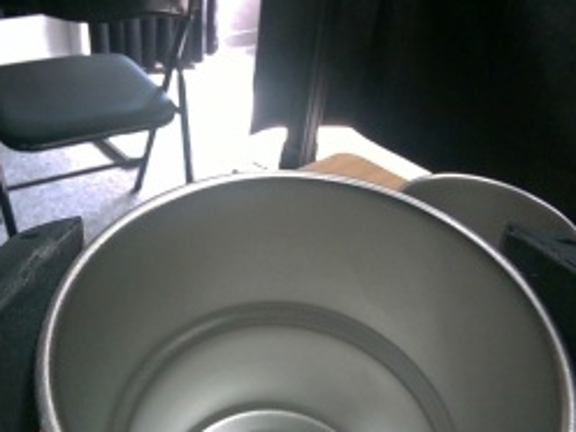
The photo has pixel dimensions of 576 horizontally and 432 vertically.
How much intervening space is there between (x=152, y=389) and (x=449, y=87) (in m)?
1.38

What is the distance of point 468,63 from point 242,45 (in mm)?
1614

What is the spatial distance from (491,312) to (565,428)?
22 millimetres

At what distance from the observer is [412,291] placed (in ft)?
0.31

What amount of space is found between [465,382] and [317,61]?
1.41 meters

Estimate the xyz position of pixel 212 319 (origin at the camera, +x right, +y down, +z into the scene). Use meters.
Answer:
(-0.015, 0.021, 0.101)

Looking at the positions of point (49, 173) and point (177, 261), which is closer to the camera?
point (177, 261)

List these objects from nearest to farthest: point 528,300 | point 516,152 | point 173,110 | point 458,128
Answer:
point 528,300
point 173,110
point 516,152
point 458,128

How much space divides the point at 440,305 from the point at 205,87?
87.17 inches

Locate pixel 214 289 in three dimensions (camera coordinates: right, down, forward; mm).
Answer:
(-15, 14, 98)

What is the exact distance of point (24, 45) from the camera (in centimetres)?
156.9

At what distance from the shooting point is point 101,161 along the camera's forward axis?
64.46 inches

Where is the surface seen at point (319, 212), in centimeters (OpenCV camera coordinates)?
(0.6, -0.1, 9.5)

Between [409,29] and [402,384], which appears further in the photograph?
[409,29]

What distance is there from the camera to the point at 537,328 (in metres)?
0.07

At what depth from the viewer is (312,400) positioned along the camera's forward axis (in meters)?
0.12

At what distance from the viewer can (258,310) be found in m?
0.10

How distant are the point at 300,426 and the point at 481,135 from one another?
133.0 cm

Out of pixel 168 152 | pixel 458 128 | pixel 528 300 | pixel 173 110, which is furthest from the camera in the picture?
pixel 168 152

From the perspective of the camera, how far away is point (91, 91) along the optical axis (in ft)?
3.47

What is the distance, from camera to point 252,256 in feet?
0.32

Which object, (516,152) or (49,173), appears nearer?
(516,152)

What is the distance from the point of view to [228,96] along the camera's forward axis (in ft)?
7.05
